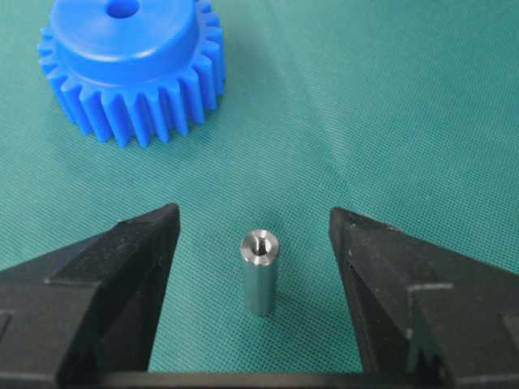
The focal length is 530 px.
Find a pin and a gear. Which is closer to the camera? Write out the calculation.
Pin: at (260, 271), depth ≈ 16.4 cm
Gear: at (134, 70), depth ≈ 20.7 cm
Compare the depths: 16.4 < 20.7
Closer to the camera: pin
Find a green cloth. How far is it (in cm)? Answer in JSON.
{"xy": [406, 121], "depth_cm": 24.1}
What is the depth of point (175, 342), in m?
0.19
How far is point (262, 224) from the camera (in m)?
0.21
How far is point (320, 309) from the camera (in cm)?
19.7
